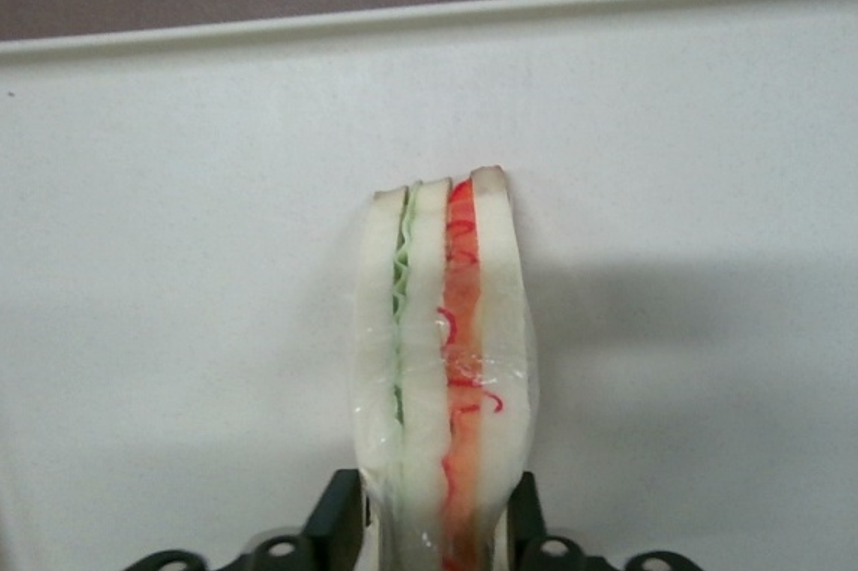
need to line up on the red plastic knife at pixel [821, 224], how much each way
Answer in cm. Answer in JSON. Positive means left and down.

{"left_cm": null, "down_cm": null}

